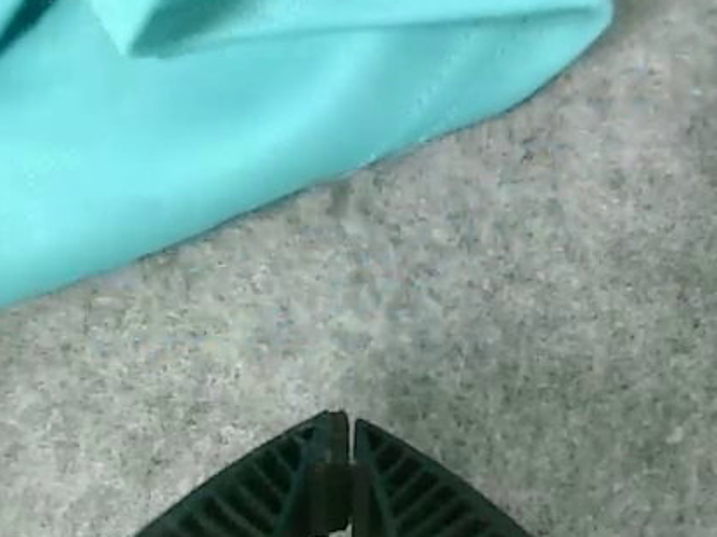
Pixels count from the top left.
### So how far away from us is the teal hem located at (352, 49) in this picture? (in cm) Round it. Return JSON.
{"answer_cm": 13}

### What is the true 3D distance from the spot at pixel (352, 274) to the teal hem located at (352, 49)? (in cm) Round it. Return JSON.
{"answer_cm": 4}

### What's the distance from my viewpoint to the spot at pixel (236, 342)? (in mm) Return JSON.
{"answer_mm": 141}

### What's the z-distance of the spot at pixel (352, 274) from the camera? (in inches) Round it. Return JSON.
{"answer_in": 6}

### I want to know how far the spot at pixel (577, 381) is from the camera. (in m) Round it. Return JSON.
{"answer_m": 0.13}

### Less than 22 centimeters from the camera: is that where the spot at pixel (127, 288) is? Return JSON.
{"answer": true}

